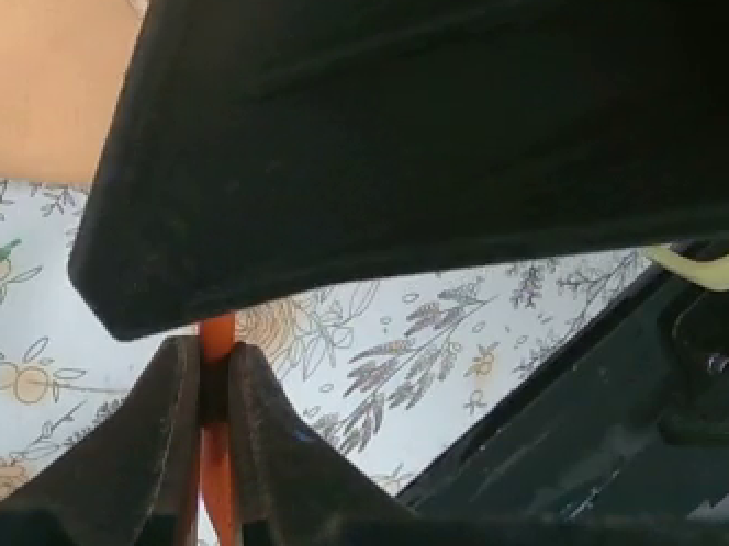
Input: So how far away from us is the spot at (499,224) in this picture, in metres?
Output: It's 0.087 m away.
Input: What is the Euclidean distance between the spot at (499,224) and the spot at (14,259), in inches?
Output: Somewhere around 8.5 in.
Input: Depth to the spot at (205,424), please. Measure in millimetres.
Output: The spot at (205,424) sits about 136 mm away.
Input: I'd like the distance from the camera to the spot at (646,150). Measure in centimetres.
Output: Its depth is about 8.2 cm.
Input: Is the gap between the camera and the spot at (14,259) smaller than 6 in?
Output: No
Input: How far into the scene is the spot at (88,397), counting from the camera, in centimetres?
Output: The spot at (88,397) sits about 28.6 cm away.
